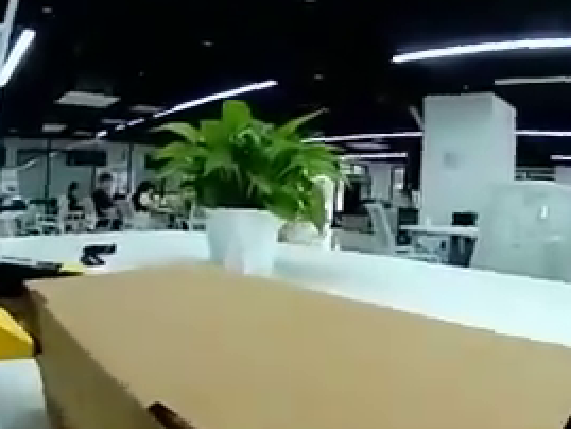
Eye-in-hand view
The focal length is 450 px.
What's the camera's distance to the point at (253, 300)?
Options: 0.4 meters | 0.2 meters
0.2 meters
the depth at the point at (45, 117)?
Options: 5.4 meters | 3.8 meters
5.4 meters
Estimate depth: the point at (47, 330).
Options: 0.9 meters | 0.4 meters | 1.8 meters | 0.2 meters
0.2 meters
